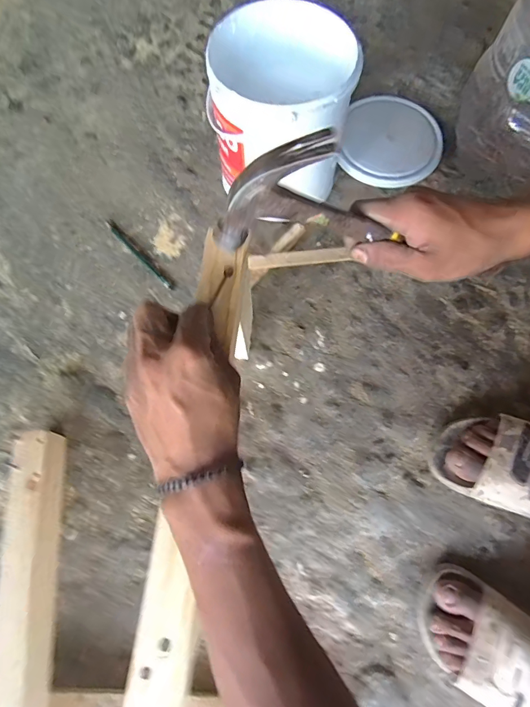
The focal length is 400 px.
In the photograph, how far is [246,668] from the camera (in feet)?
0.758

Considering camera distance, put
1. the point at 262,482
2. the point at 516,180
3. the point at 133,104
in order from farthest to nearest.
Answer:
the point at 133,104, the point at 516,180, the point at 262,482

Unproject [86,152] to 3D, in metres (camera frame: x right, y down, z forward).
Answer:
(-0.283, -0.319, 0.637)

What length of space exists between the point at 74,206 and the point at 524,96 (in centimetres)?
62.5

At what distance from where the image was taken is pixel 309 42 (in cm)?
51.0

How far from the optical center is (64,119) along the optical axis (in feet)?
2.152

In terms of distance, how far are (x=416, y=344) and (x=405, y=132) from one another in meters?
0.358

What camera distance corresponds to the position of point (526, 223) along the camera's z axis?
11.44 inches

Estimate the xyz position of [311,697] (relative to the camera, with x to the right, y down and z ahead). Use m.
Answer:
(0.026, 0.196, 0.229)

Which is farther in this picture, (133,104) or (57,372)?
(133,104)

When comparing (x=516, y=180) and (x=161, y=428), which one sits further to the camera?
(x=516, y=180)

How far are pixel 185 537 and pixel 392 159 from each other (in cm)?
61.6

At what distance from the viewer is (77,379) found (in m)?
0.541

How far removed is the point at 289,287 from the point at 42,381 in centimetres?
36.2

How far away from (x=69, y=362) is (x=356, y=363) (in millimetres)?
392

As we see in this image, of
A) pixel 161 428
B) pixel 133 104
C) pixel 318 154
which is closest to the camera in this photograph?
pixel 318 154

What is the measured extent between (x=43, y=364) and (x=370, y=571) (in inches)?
19.55

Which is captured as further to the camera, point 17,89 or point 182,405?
point 17,89

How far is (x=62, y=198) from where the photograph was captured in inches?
24.11

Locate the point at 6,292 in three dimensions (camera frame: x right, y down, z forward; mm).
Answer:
(-373, -88, 580)

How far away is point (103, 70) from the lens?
688 mm

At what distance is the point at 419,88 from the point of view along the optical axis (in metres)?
0.694

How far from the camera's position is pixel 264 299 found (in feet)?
1.878
